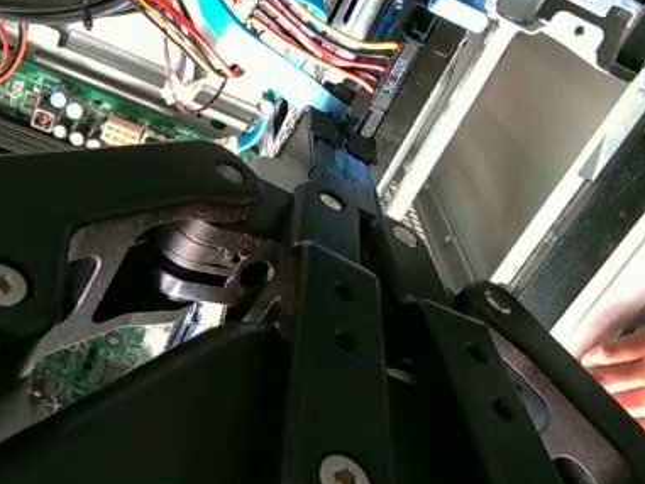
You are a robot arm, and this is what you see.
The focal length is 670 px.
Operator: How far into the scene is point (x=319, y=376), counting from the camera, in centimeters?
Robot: 7.6 cm
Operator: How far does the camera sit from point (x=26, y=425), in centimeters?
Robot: 7.0 cm
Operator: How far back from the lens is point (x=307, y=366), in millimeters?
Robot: 77 mm
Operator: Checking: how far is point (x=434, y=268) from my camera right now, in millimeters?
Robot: 126 mm
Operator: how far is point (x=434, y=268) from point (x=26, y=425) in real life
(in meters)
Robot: 0.078 m
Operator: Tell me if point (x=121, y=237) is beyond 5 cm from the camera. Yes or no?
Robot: Yes
